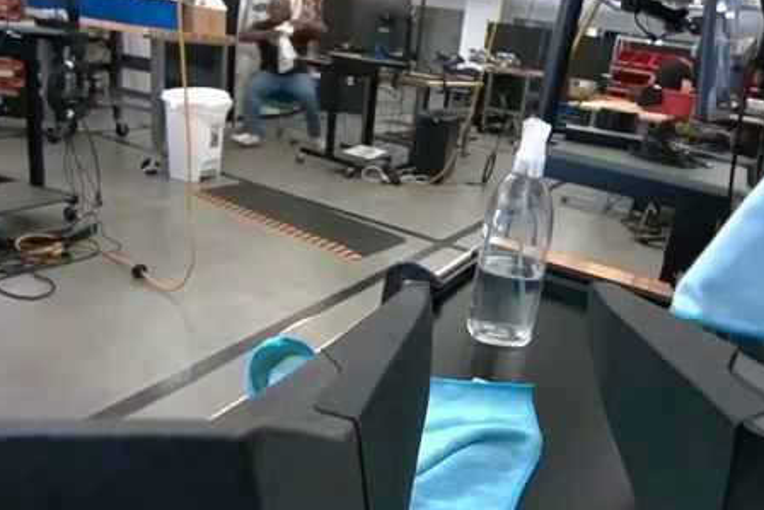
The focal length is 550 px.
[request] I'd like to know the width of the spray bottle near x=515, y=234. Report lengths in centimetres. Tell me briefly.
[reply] The real width of the spray bottle near x=515, y=234 is roughly 7.3 cm.
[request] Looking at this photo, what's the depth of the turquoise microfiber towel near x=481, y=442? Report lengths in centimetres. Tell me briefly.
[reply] The range from the camera to the turquoise microfiber towel near x=481, y=442 is 44.6 cm.
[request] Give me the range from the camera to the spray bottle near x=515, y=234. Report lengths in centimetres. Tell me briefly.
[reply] The z-distance from the camera to the spray bottle near x=515, y=234 is 59.4 cm.
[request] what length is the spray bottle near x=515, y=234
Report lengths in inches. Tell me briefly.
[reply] The object referred to as the spray bottle near x=515, y=234 is roughly 10.0 in long.
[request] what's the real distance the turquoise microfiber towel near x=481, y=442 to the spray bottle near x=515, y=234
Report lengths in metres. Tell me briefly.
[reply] The turquoise microfiber towel near x=481, y=442 and the spray bottle near x=515, y=234 are 0.223 m apart.
